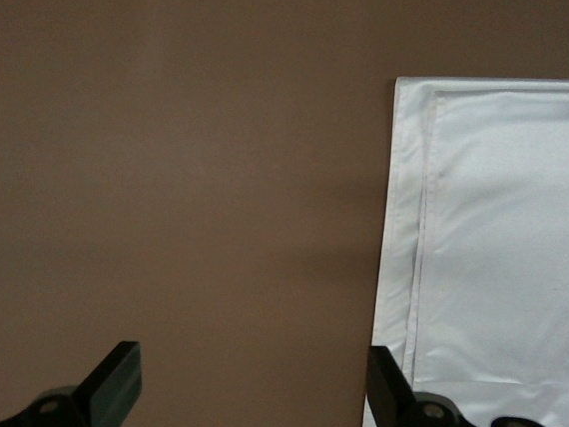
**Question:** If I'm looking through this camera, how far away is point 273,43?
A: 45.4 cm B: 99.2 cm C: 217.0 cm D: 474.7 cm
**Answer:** A

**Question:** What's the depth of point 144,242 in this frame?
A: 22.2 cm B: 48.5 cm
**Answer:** B

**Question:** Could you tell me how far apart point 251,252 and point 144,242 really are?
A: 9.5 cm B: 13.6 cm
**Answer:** B

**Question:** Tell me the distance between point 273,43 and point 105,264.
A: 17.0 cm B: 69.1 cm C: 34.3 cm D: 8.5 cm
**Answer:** C

